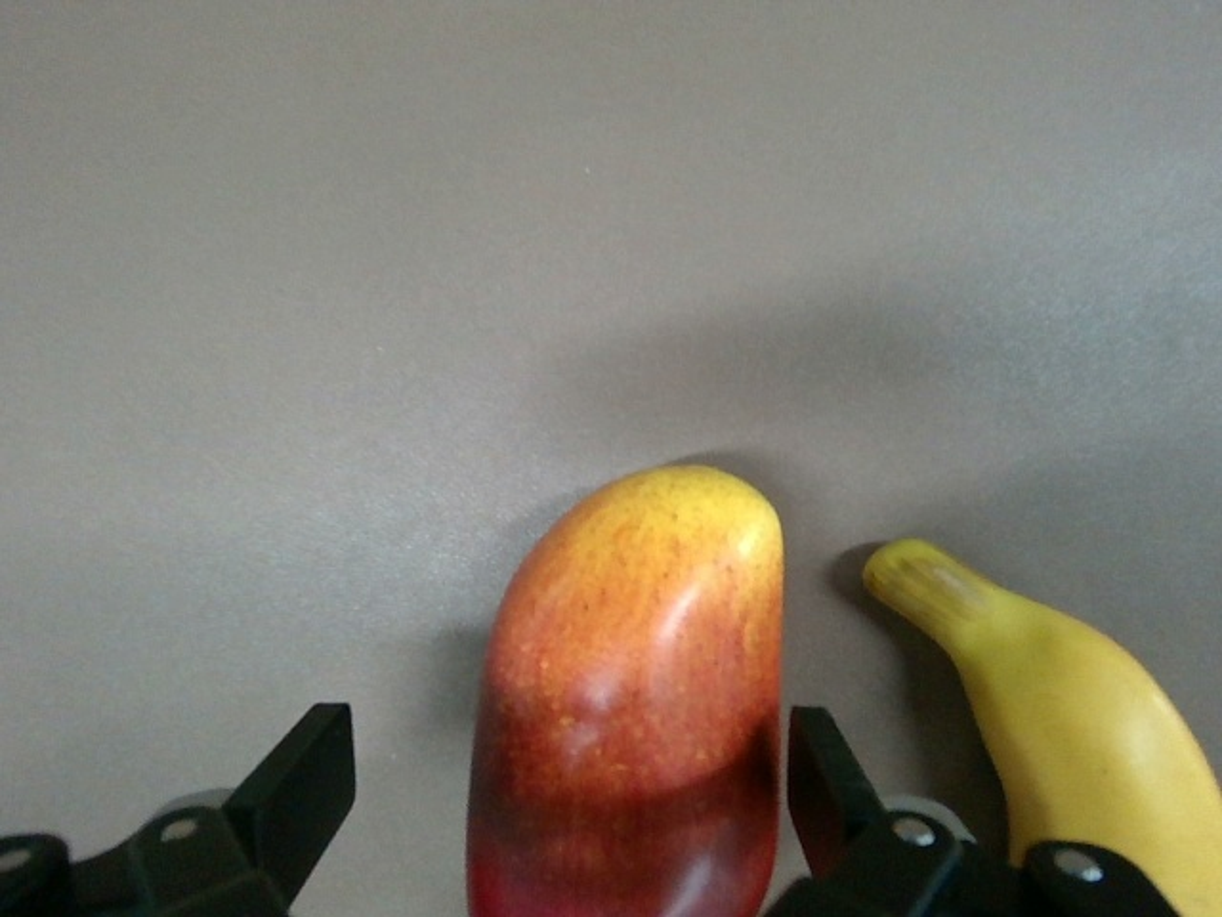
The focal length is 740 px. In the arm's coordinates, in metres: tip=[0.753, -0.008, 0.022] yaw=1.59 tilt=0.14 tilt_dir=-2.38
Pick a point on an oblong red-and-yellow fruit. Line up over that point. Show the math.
Oblong red-and-yellow fruit: pixel (631, 709)
Going straight down, the gripper lands at: (570, 746)
Error right in the picture ≈ 0.016 m
Error up in the picture ≈ 0.018 m
Picture right, in the arm's axes = (cos(yaw), sin(yaw)) = (cos(1.59), sin(1.59)) = (-0.019, 1.000)
Picture up, in the arm's axes = (-sin(yaw), cos(yaw)) = (-1.000, -0.019)
Move = error right * picture right + error up * picture up = 0.016 * (-0.019, 1.000) + 0.018 * (-1.000, -0.019) = (-0.018, 0.016) m
Target = tip + move = (0.753, -0.008) + (-0.018, 0.016) = (0.735, 0.008) m
Distance to move = sqrt((-0.018)^2 + 0.016^2) = 0.024 m
Lined up before the move (within 0.02 m)? 0.024 >= 0.02, so no
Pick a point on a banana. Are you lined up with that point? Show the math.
Banana: pixel (1060, 717)
Going straight down, the gripper lands at: (570, 746)
Error right in the picture ≈ 0.102 m
Error up in the picture ≈ 0.009 m
Picture right, in the arm's axes = (cos(yaw), sin(yaw)) = (cos(1.59), sin(1.59)) = (-0.019, 1.000)
Picture up, in the arm's axes = (-sin(yaw), cos(yaw)) = (-1.000, -0.019)
Move = error right * picture right + error up * picture up = 0.102 * (-0.019, 1.000) + 0.009 * (-1.000, -0.019) = (-0.011, 0.102) m
Target = tip + move = (0.753, -0.008) + (-0.011, 0.102) = (0.742, 0.094) m
Distance to move = sqrt((-0.011)^2 + 0.102^2) = 0.103 m
Lined up (within 0.02 m)? 0.103 >= 0.02, so no
